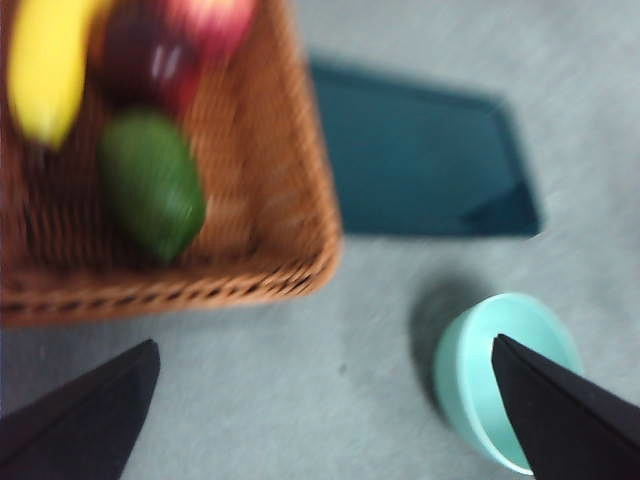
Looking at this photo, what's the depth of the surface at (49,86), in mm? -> 245 mm.
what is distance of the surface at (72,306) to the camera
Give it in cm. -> 20.5 cm.
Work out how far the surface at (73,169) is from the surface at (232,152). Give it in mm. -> 101 mm.
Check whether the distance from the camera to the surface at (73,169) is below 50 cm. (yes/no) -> Yes.
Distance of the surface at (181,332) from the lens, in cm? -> 27.8 cm.
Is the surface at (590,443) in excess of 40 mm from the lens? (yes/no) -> Yes.
